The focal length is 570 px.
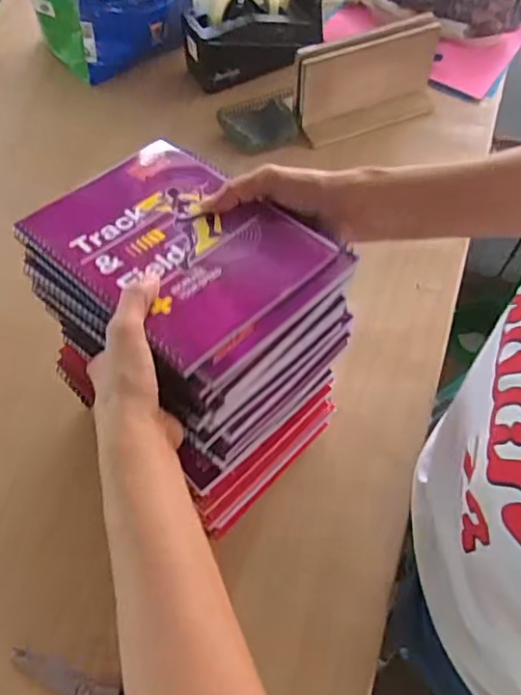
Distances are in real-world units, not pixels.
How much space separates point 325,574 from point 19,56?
0.870m

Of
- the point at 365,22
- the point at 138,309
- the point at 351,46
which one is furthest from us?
the point at 365,22

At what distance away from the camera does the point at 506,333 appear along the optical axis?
0.292 meters

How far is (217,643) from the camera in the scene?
0.887 ft

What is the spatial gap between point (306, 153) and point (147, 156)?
0.389 m

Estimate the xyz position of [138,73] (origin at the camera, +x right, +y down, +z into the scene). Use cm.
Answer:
(-19.7, -44.2, 88.8)

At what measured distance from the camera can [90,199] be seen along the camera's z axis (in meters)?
0.443

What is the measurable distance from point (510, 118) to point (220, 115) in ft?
2.499

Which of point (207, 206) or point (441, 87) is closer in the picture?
point (207, 206)

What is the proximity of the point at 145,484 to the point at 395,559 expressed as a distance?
0.332 meters

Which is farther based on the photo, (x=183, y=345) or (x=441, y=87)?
(x=441, y=87)

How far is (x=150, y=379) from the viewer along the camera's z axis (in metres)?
0.333

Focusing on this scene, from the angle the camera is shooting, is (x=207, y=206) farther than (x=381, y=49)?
No

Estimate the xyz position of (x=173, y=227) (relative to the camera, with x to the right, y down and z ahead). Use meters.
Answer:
(-0.066, -0.092, 0.423)

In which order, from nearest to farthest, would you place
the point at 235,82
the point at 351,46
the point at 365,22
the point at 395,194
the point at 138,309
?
the point at 138,309
the point at 395,194
the point at 351,46
the point at 235,82
the point at 365,22

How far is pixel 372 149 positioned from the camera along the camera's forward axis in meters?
0.821

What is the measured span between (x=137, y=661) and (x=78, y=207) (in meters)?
0.318

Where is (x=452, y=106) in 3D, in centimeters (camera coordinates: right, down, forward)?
(29.0, -36.8, 85.1)

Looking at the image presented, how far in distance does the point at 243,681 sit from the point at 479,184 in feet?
1.150

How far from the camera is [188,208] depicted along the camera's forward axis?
0.433 metres

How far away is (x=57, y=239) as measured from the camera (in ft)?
1.356

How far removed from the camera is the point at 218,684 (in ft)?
0.844

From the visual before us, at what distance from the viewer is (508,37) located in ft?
2.993
